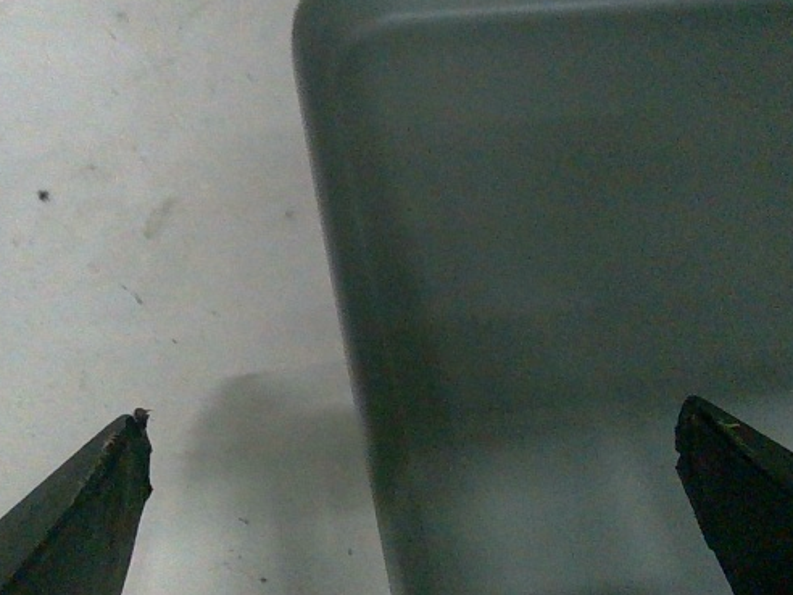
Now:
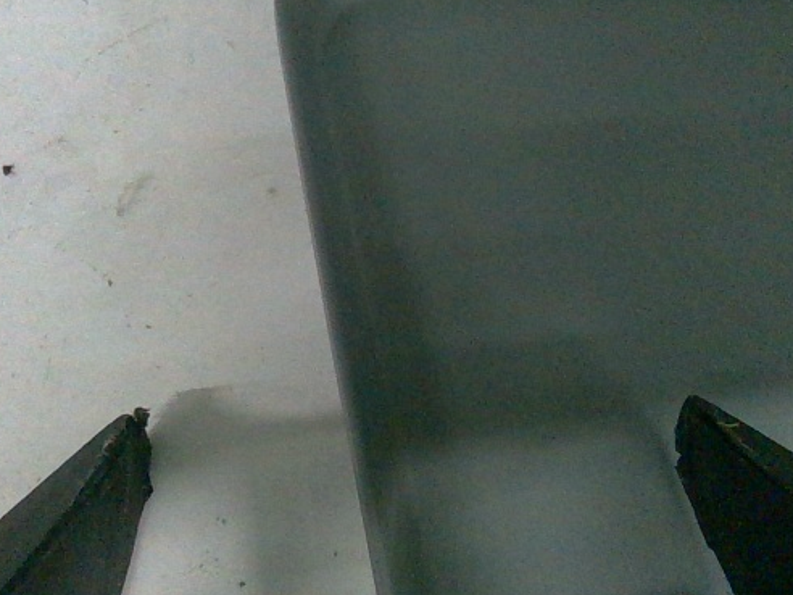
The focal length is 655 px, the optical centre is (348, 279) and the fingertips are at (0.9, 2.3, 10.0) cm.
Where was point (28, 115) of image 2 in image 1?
[61, 144]
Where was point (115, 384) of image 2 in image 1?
[144, 395]
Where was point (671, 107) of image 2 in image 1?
[660, 129]
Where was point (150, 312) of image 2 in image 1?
[177, 327]
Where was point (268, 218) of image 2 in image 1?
[285, 240]
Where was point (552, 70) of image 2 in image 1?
[548, 95]
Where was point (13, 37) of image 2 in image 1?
[47, 71]
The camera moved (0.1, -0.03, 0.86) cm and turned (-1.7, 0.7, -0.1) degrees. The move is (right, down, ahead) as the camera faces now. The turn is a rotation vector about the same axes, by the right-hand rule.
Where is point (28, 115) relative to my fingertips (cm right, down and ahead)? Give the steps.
Match in image 1: (61, 144)
Lens distortion: small
Corrected for the turn = (61, 144) rotated by (1.7, -0.7, 0.1) degrees = (50, 122)
Disparity in x = 50 - 28 = 22 px
Pixels from centre = 50 - 348 = -298 px
Depth = (focal length * move right - pixels from centre * move ahead) / disparity = (655 * 0.1 - (-298) * 0.86) / 22 = (65.5 - (-256.28)) / 22 = 321.78 / 22 = 14.6 cm
Right of the camera = (x - centre x) * depth / focal length = (28 - 348) * 14.6 / 655 = -7.1 cm
Down from the camera = (y - centre y) * depth / focal length = (115 - 279) * 14.6 / 655 = -3.7 cm
From the fingertips = (right, down, depth) - fingertips = (-7.1, -3.7, 14.6) - (0.9, 2.3, 10.0) = (-8.0, -6.0, 4.6) cm
Between the fingers? no
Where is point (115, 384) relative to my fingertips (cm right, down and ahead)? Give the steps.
Match in image 1: (144, 395)
Lens distortion: small
Corrected for the turn = (144, 395) rotated by (1.7, -0.7, 0.1) degrees = (136, 375)
Disparity in x = 136 - 115 = 21 px
Pixels from centre = 136 - 348 = -212 px
Depth = (focal length * move right - pixels from centre * move ahead) / disparity = (655 * 0.1 - (-212) * 0.86) / 21 = (65.5 - (-182.32)) / 21 = 247.82 / 21 = 11.8 cm
Right of the camera = (x - centre x) * depth / focal length = (115 - 348) * 11.8 / 655 = -4.2 cm
Down from the camera = (y - centre y) * depth / focal length = (384 - 279) * 11.8 / 655 = 1.9 cm
From the fingertips = (right, down, depth) - fingertips = (-4.2, 1.9, 11.8) - (0.9, 2.3, 10.0) = (-5.1, -0.4, 1.8) cm
Between the fingers? no
